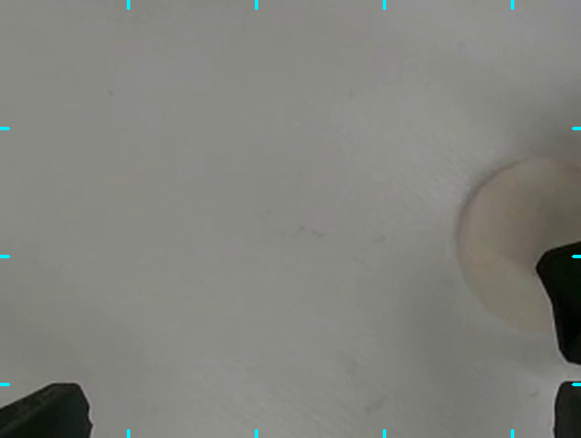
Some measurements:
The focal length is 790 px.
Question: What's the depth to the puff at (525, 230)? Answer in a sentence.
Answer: The camera is separated from the puff at (525, 230) by 0.397 meters.

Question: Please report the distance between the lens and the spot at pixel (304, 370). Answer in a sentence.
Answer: From the viewpoint of this photo, the spot at pixel (304, 370) is 0.391 meters away.

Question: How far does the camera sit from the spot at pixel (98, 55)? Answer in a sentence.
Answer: The camera is separated from the spot at pixel (98, 55) by 0.392 meters.

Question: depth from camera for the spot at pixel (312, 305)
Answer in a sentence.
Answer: The camera sees the spot at pixel (312, 305) at a depth of 0.393 meters.

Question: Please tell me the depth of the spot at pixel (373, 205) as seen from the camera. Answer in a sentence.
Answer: From where the picture was taken, the spot at pixel (373, 205) is about 0.398 meters away.

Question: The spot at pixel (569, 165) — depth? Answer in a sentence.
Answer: The distance from the camera to the spot at pixel (569, 165) is 0.407 meters.

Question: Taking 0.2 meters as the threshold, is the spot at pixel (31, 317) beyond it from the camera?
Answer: yep

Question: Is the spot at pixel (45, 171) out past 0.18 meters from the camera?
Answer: yep

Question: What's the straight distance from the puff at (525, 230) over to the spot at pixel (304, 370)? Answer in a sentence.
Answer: The Euclidean distance from the puff at (525, 230) to the spot at pixel (304, 370) measures 0.132 meters.

